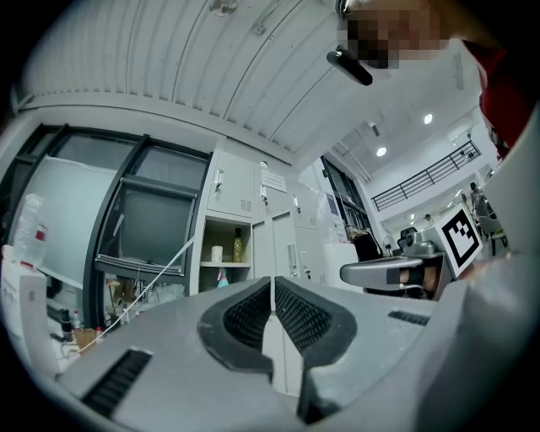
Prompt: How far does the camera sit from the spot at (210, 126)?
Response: 134.6 cm.

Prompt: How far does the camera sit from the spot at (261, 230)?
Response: 65.0 cm.

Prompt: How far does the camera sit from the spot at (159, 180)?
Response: 117.6 cm.

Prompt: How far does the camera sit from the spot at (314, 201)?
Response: 118.0 cm.

